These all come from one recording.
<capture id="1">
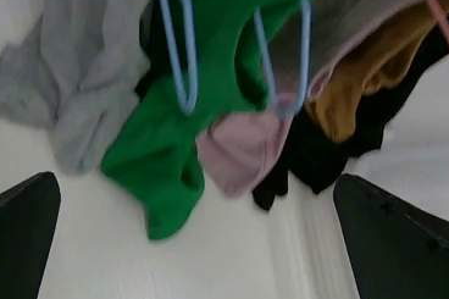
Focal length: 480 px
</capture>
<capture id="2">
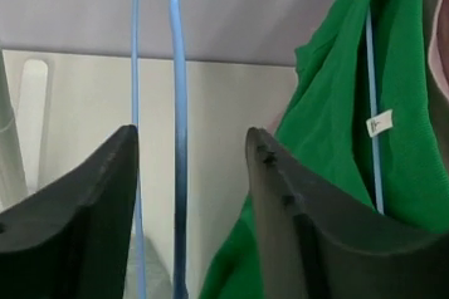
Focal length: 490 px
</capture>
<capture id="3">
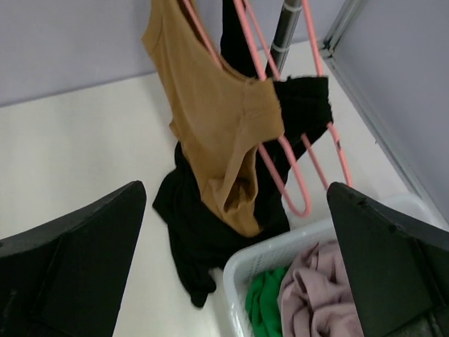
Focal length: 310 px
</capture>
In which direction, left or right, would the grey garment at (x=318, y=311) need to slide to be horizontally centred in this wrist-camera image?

Left

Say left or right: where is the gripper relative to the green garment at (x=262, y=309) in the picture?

Left

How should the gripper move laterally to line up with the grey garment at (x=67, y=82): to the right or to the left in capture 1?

Left

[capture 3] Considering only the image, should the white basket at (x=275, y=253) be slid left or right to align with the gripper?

Left

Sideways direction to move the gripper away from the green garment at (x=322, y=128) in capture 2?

Left

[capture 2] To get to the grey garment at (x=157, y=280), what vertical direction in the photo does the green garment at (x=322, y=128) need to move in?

Down

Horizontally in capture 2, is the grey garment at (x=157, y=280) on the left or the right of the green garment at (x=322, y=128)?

Left

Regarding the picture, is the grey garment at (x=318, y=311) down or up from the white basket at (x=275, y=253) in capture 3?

Down

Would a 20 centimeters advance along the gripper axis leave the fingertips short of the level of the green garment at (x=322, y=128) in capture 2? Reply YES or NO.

NO

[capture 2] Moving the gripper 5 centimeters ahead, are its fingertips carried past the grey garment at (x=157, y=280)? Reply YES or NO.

NO

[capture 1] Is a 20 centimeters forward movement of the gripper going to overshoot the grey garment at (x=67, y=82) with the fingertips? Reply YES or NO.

NO

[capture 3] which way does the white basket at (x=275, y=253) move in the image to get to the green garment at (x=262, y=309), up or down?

Down

